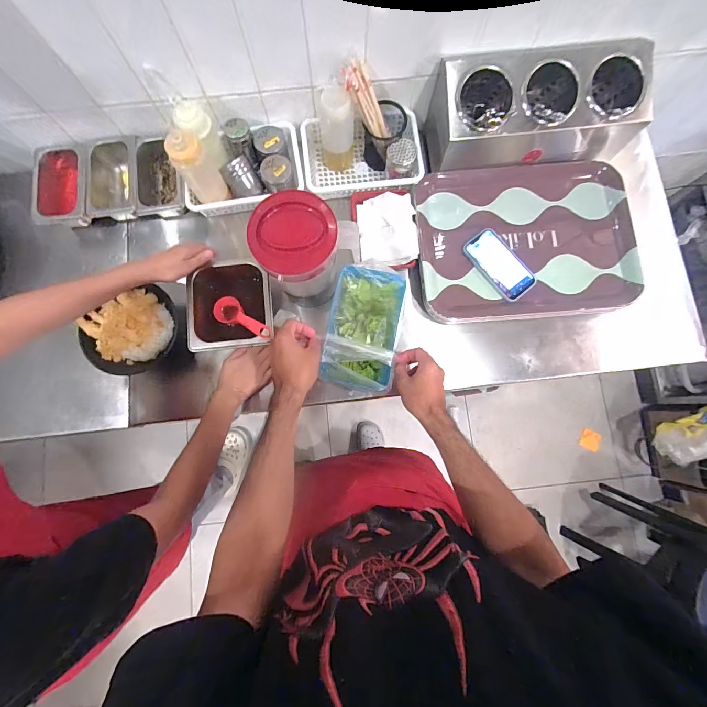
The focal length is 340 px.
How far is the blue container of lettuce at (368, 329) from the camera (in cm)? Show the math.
Edge pixels: (371, 265), (351, 390)
Real size parallel to the image plane ≈ 23.7 cm
Size in the image = √((371 − 351)² + (390 − 265)²) = 127 px
Depth = focal length × real size ÷ size in the image = 340 × 23.7 ÷ 127 = 63.4 cm
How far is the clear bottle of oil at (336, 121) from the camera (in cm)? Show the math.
Edge pixels: (335, 82), (335, 172)
Real size parallel to the image plane ≈ 18.4 cm
Size in the image = 172 − 82 = 90 px
Depth = focal length × real size ÷ size in the image = 340 × 18.4 ÷ 90 = 69.5 cm
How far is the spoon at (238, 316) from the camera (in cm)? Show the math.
Edge pixels: (213, 307), (271, 329)
Real size parallel to the image plane ≈ 12.2 cm
Size in the image = √((271 − 213)² + (329 − 307)²) = 62 px
Depth = focal length × real size ÷ size in the image = 340 × 12.2 ÷ 62 = 66.9 cm
